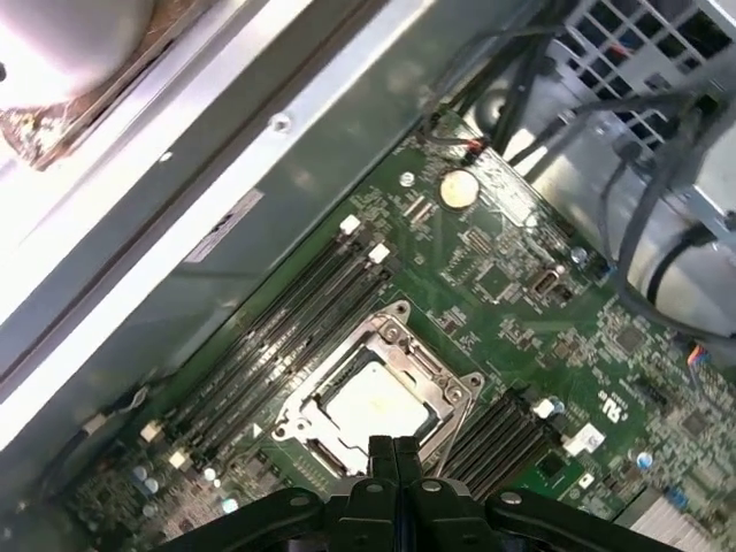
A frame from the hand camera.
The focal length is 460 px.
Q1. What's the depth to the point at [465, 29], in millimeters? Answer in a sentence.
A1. The point at [465, 29] lies at roughly 178 mm from the camera.

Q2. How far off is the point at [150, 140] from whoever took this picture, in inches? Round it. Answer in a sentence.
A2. The estimated depth of the point at [150, 140] from the camera is 11 in.

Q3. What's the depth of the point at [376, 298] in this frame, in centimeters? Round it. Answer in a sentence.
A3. The point at [376, 298] is at a depth of 25 cm.

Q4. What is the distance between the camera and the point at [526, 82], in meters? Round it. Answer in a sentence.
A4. The camera is separated from the point at [526, 82] by 0.25 m.

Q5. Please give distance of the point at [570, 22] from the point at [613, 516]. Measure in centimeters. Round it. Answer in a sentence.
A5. A string stretched from the point at [570, 22] to the point at [613, 516] would measure 26 cm.

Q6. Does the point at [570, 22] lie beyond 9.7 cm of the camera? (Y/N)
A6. Y

